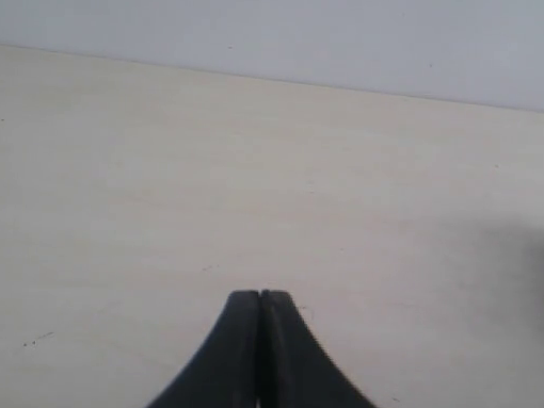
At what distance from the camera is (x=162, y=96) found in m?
0.573

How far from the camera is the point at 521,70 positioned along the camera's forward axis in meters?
0.634

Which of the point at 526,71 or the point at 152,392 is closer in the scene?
the point at 152,392

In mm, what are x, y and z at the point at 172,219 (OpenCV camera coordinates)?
(-78, 12, 407)

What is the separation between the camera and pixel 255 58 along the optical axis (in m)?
0.628

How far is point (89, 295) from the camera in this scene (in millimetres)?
337

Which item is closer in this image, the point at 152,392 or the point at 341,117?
the point at 152,392

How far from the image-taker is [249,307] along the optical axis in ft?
0.346

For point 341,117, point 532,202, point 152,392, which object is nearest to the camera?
point 152,392

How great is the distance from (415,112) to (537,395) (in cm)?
37.5

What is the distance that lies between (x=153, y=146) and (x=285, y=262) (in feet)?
0.613

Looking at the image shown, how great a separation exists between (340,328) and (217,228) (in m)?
0.124

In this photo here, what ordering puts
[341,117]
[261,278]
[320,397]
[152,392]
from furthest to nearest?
[341,117], [261,278], [152,392], [320,397]

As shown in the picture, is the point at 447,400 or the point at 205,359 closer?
the point at 205,359

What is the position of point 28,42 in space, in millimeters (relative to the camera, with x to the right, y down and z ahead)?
(-292, -194, 622)

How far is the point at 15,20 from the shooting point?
1.979ft

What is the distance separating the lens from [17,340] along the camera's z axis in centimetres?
30.4

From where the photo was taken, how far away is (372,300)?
0.366 meters

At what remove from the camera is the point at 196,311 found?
33.8 centimetres

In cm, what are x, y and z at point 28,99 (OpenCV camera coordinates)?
(-24.8, -10.6, 52.9)

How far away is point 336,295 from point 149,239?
0.463 ft

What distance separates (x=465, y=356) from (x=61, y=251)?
0.277 m
